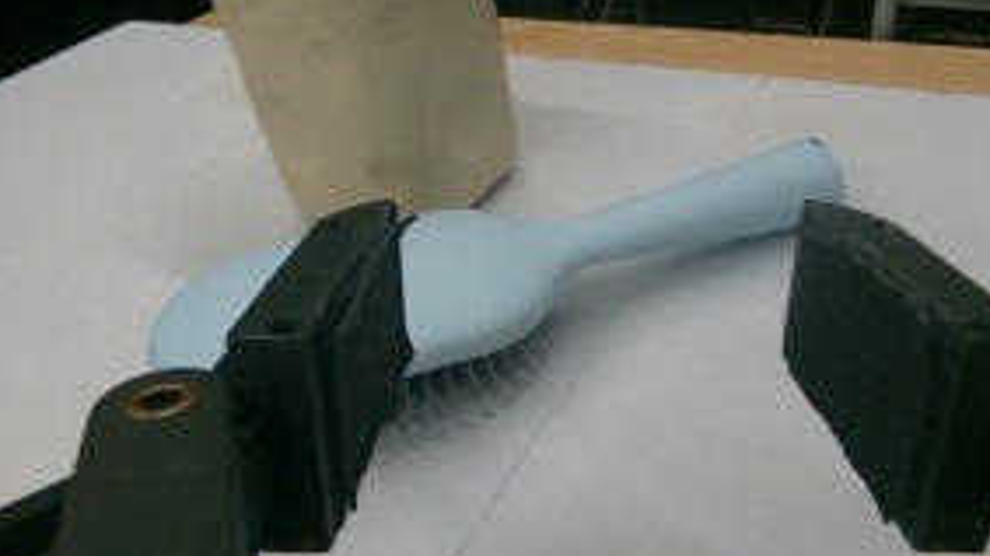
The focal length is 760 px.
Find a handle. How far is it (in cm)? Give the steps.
Location: (743, 197)
Edge pixels: (688, 178), (711, 244)
Apparent size = √((711 - 688)² + (244 - 178)²) = 70 px
Actual size ≈ 2.3 cm
Depth = focal length · actual size / apparent size = 760 · 2.3 / 70 = 25.0 cm
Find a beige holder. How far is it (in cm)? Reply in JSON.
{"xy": [355, 8], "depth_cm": 23.7}
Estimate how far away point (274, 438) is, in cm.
7.4
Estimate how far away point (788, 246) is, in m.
0.27
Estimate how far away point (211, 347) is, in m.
0.20
